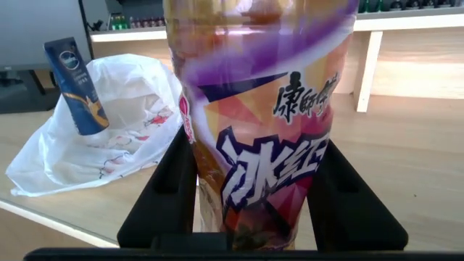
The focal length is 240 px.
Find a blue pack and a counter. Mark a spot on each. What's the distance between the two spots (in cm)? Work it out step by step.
Blue pack: pixel (76, 86), depth ≈ 41.0 cm
Counter: pixel (406, 159), depth ≈ 34.4 cm
Gap in the image plane ≈ 53.1 cm
Depth gap = 41.0 − 34.4 = 6.6 cm
Total distance = √(gap in the image plane² + depth gap²) = √(53.1² + 6.6²) = 53.5 cm
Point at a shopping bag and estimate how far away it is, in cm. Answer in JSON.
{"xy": [95, 145], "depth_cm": 45.9}
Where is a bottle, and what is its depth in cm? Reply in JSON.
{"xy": [262, 124], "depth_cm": 7.0}
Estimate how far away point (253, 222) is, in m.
0.091
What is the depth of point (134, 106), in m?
0.559
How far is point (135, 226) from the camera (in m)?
0.069
